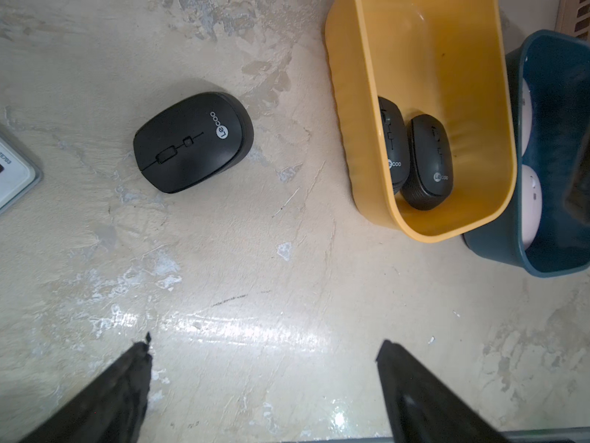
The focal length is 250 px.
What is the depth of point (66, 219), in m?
0.186
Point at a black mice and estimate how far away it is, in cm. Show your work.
Location: (197, 139)
Opposite edges: (138, 167), (247, 113)
Size in the image = √((247 - 138)² + (167 - 113)²) = 122 px
Real size ≈ 9.4 cm
Depth = focal length · real size / size in the image = 250 · 9.4 / 122 = 19.3 cm
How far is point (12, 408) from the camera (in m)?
0.178
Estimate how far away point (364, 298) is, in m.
0.271
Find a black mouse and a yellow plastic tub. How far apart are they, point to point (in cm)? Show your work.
Black mouse: at (391, 116), depth ≈ 24.5 cm
Yellow plastic tub: at (418, 52), depth ≈ 27.9 cm
Gap in the image plane ≈ 9.3 cm
Depth gap = 27.9 - 24.5 = 3.4 cm
Distance = √(gap in the image plane² + depth gap²) = √(9.3² + 3.4²) = 9.9 cm
